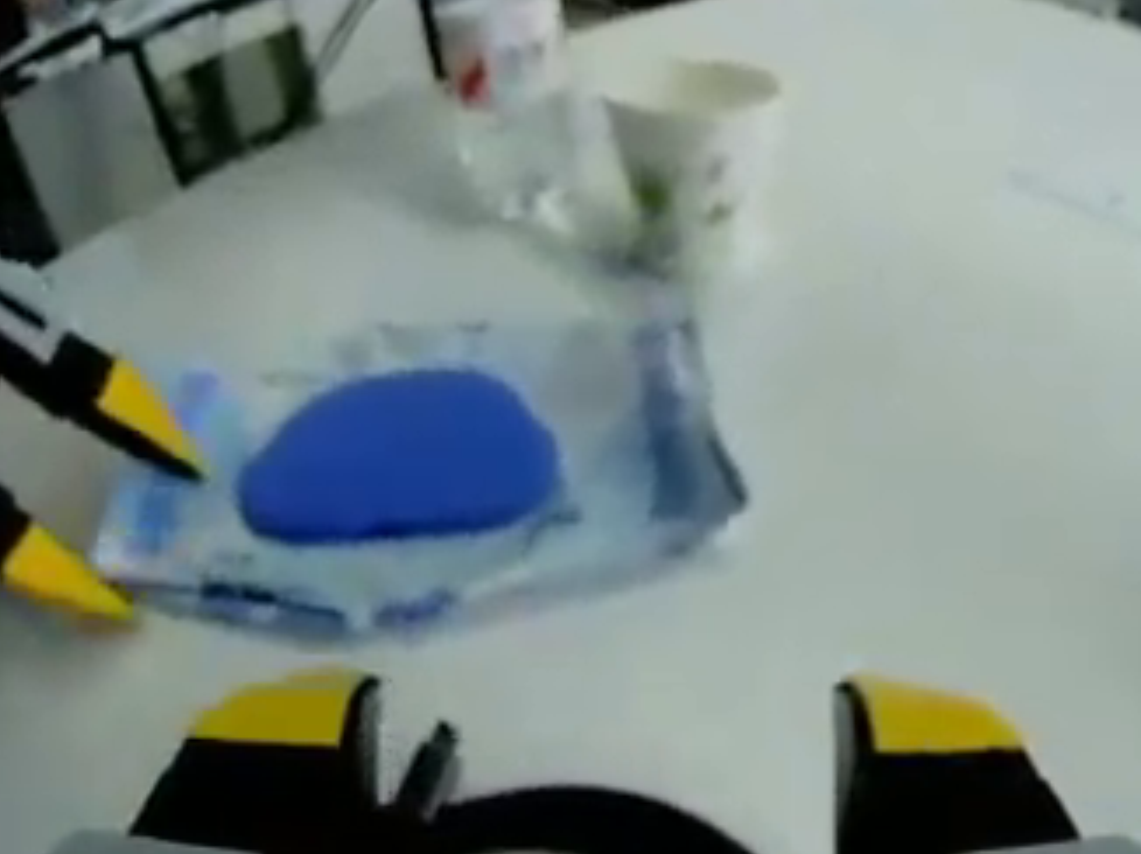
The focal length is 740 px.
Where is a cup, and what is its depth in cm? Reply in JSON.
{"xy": [694, 120], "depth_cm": 26.2}
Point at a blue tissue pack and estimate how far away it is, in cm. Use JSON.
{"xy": [586, 488], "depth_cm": 23.2}
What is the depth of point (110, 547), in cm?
21.6
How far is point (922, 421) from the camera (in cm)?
23.8
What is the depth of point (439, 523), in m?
0.220
